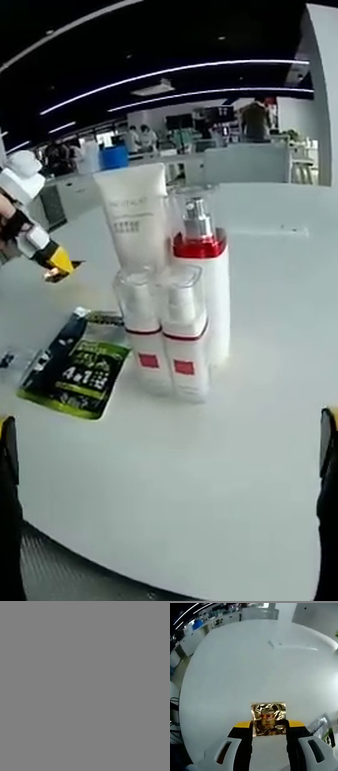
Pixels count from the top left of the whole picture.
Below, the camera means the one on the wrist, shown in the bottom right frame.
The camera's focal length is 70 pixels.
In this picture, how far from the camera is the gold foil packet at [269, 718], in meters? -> About 0.121 meters
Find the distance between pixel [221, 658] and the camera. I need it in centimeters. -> About 24.8 centimeters
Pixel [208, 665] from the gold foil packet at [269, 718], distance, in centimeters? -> About 27.4 centimeters
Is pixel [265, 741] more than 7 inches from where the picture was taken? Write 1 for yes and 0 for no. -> 0
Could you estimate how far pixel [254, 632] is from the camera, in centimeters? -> About 34.1 centimeters
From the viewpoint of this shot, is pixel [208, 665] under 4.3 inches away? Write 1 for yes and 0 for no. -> 0
